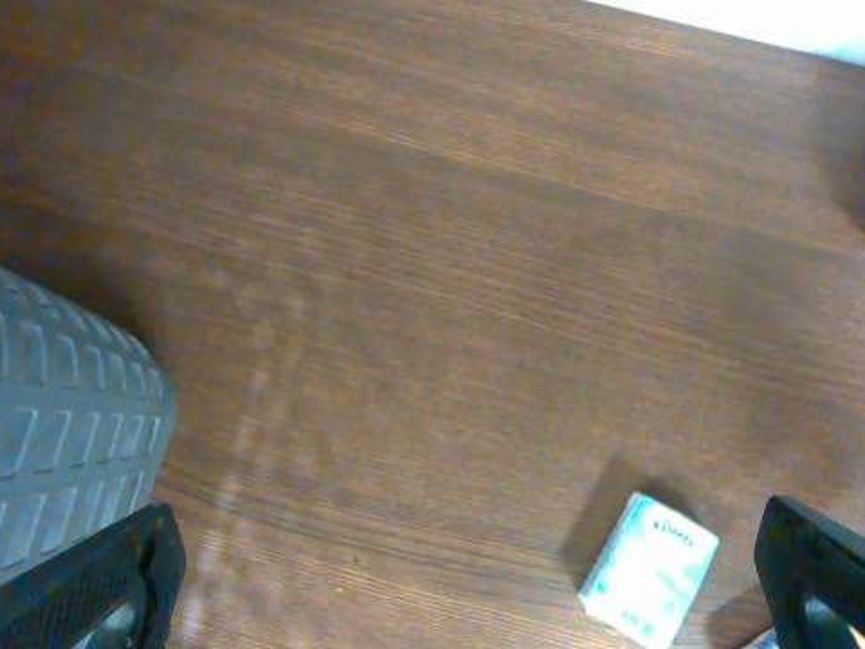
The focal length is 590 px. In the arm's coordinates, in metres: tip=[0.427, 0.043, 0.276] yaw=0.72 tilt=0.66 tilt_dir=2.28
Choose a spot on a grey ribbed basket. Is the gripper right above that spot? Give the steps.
Grey ribbed basket: at (36, 395)
Going straight down, the gripper lands at: (467, 468)
Error right in the image ~ -0.166 m
Error up in the image ~ 0.030 m
Image right, in the arm's axes = (cos(yaw), sin(yaw)) = (cos(0.72), sin(0.72)) = (0.752, 0.659)
Image up, in the arm's axes = (-sin(yaw), cos(yaw)) = (-0.659, 0.752)
Move = error right * image right + error up * image up = -0.166 * (0.752, 0.659) + 0.030 * (-0.659, 0.752) = (-0.145, -0.087) m
Goal = tip + move = (0.427, 0.043) + (-0.145, -0.087) = (0.282, -0.044) m
Distance to move = sqrt((-0.145)**2 + (-0.087)**2) = 0.169 m
Lined up (within 0.02 m)? 0.169 >= 0.02, so no
